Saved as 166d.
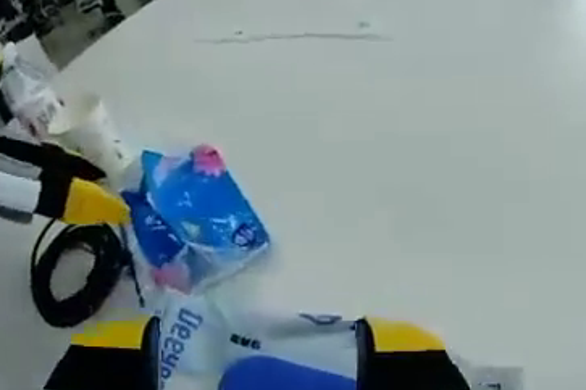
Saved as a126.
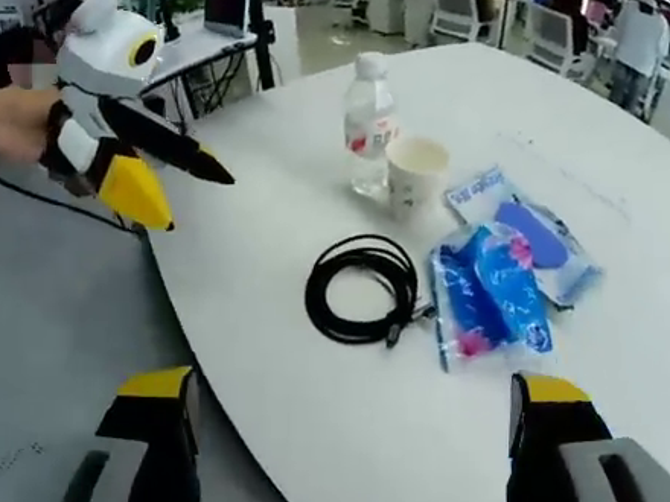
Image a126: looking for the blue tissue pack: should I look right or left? Right
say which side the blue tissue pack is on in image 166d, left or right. Left
